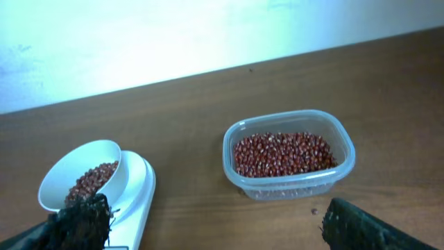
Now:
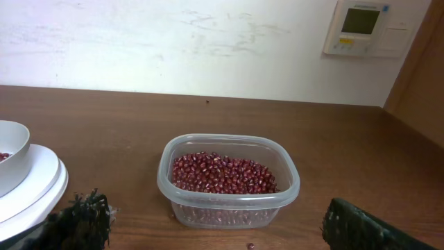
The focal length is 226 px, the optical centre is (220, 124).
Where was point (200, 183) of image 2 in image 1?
[260, 164]
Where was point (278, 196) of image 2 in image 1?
[334, 171]
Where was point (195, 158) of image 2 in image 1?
[251, 141]
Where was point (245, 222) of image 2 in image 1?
[306, 192]
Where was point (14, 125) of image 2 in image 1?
[106, 143]
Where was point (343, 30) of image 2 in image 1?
out of view
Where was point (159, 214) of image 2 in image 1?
[231, 192]
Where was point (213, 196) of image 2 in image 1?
[274, 180]
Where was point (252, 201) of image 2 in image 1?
[309, 179]
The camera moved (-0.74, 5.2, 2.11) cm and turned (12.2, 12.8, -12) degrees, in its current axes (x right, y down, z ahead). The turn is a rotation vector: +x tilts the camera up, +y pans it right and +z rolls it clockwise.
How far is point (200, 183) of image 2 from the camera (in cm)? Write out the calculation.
Match in image 1: (260, 164)
Lens distortion: small
With the camera's turn undone = (260, 164) rotated by (-12.2, -12.8, 12) degrees = (195, 218)
Shift in y = 218 - 183 = 35 px
Pixels from centre = 218 - 124 = 94 px
Depth = (focal length * move down - pixels from centre * move ahead) / shift = (226 * 5.2 - 94 * 2.11) / 35 = (1175.2 - 198.34) / 35 = 976.86 / 35 = 27.9 cm
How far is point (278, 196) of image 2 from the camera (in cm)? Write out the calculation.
Match in image 1: (334, 171)
Lens distortion: small
With the camera's turn undone = (334, 171) rotated by (-12.2, -12.8, 12) degrees = (266, 236)
Shift in y = 236 - 196 = 40 px
Pixels from centre = 236 - 124 = 112 px
Depth = (focal length * move down - pixels from centre * move ahead) / shift = (226 * 5.2 - 112 * 2.11) / 40 = (1175.2 - 236.32) / 40 = 938.88 / 40 = 23.5 cm
